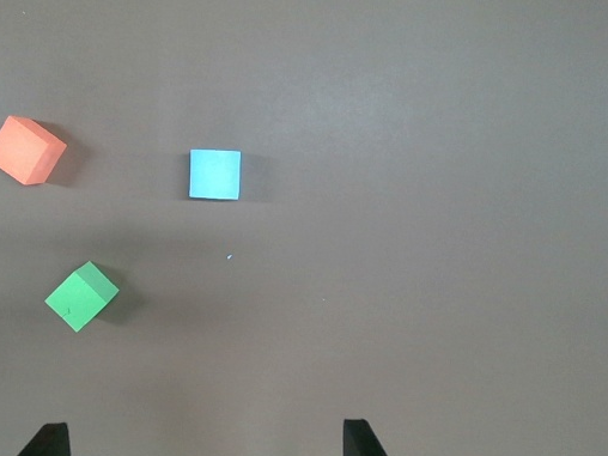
claw tip to the light blue block near (214, 169) distance: 43.8 cm
